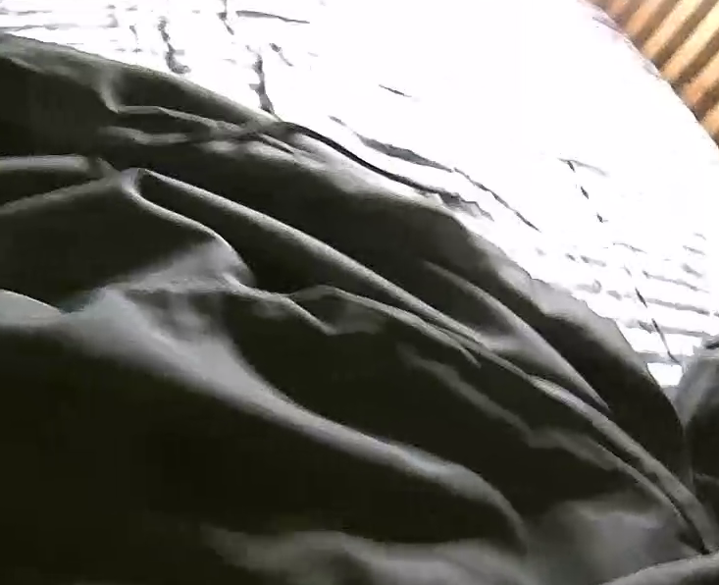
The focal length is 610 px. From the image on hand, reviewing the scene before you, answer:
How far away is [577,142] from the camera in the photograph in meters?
0.504

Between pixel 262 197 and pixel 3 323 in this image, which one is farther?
pixel 262 197

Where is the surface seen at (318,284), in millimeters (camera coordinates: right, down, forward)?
(-16, -3, 236)

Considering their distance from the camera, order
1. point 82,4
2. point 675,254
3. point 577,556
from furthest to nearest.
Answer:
point 675,254, point 82,4, point 577,556

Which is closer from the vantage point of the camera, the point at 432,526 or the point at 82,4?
the point at 432,526

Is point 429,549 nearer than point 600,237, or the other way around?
point 429,549

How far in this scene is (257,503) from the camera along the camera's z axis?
0.182m

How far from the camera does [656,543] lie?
0.234 m

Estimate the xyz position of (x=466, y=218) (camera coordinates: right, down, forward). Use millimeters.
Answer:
(64, -46, 360)

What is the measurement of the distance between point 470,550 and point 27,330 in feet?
0.565

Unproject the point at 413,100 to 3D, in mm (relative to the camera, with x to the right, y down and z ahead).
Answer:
(41, -137, 414)

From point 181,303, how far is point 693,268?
1.539ft

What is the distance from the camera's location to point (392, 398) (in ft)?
0.737

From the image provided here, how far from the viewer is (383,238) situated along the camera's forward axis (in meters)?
0.269

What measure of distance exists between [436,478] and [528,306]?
0.357 ft

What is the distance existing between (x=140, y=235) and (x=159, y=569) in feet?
0.395

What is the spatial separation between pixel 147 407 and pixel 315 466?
0.058 metres

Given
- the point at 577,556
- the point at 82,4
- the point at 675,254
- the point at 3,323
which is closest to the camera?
the point at 3,323

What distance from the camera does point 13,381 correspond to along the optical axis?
15.3 centimetres

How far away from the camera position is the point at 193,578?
6.30 inches

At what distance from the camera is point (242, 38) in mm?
382

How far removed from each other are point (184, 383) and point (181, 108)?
0.494ft

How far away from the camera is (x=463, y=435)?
231 millimetres
